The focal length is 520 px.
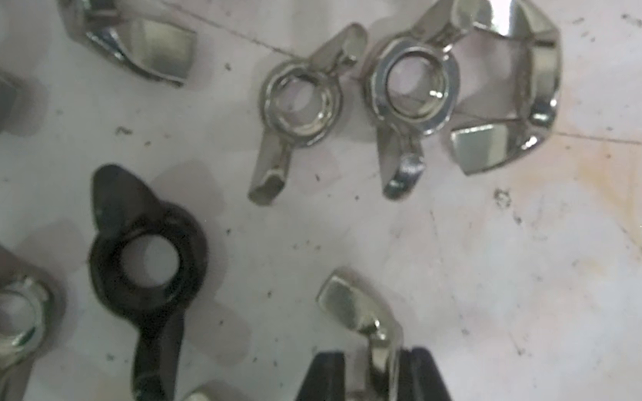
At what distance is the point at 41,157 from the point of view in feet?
0.334

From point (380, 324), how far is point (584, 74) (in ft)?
0.232

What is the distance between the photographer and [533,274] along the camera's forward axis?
0.406ft

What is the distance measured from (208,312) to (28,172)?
0.138 feet

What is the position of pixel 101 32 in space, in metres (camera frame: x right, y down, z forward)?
(-0.036, -0.027, 0.086)

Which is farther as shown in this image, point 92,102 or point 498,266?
point 498,266

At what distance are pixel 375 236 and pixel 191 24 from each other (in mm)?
56

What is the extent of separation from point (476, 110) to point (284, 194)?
45 mm

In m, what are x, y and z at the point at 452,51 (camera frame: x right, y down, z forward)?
(0.029, -0.031, 0.107)

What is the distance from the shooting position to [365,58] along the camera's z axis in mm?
104

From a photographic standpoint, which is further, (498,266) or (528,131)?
(498,266)

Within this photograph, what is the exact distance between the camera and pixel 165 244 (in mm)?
107

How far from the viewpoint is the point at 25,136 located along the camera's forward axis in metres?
0.100

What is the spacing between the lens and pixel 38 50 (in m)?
0.096

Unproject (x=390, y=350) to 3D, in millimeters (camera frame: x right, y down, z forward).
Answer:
(16, 29, 119)

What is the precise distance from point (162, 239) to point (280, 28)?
44 mm

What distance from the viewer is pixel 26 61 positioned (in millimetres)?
97

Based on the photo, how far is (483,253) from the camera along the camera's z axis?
0.120m

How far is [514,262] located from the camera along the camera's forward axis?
122mm

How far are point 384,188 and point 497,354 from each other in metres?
0.054
